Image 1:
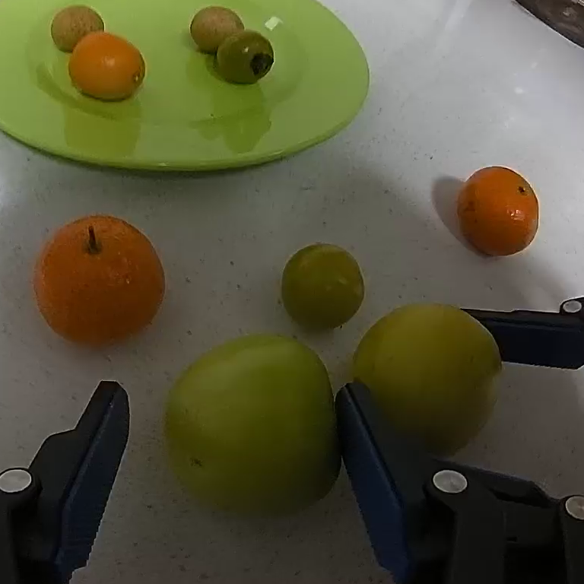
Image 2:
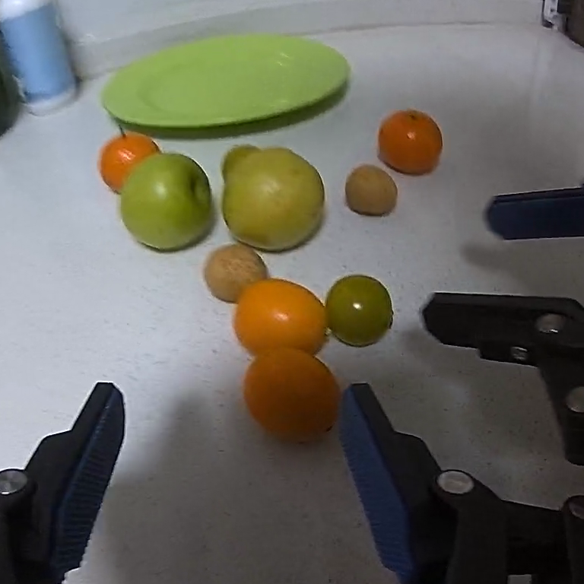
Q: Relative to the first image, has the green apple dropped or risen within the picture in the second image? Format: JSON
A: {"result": "risen"}
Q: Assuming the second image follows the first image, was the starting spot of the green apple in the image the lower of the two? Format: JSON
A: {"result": "yes"}
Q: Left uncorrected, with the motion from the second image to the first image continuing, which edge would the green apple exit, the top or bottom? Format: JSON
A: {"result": "bottom"}
